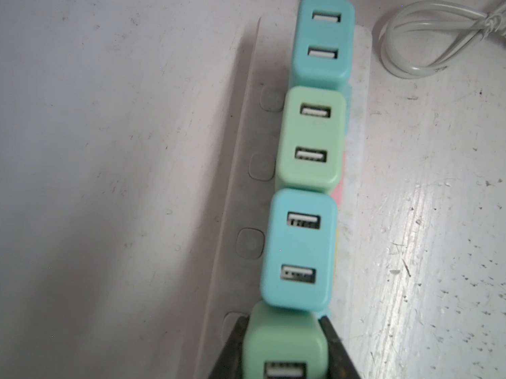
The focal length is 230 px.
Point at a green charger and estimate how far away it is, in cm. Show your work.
Location: (285, 356)
Edge pixels: (242, 352), (327, 352)
Apparent size = 327 - 242 = 85 px
True size ~ 2.5 cm
Depth = focal length * true size / apparent size = 230 * 2.5 / 85 = 6.8 cm
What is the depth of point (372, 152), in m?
0.169
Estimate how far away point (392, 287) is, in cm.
15.3
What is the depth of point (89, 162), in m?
0.165
